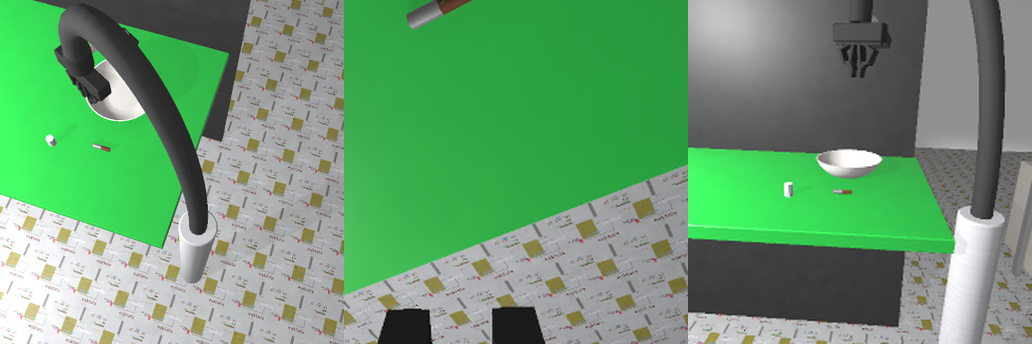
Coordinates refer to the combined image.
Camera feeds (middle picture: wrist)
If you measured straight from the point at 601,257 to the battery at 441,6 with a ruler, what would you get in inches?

57.7 in

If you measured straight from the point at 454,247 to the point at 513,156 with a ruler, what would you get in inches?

3.9 in

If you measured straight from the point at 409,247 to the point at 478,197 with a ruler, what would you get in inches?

3.0 in

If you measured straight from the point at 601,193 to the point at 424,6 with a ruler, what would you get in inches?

7.6 in

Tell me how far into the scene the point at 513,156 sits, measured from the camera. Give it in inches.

16.0 in

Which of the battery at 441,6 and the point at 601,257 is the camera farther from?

the point at 601,257

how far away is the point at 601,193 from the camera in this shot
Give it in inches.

16.9 in

